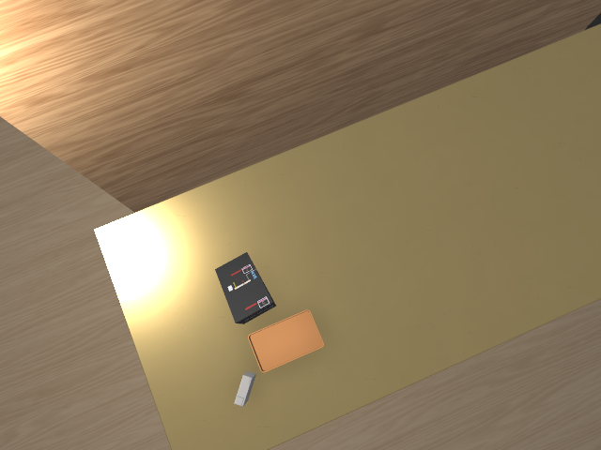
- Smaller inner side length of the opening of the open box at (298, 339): 72 millimetres
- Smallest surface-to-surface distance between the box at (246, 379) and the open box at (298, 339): 13 millimetres
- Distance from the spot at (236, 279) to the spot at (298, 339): 167 millimetres
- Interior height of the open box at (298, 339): 28 millimetres
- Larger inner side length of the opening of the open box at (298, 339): 123 millimetres
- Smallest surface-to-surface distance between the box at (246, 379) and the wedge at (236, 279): 88 millimetres
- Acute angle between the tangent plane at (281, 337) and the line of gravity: 90°
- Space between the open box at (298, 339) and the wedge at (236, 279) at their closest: 23 millimetres
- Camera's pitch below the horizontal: 78°
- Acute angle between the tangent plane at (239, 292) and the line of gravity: 42°
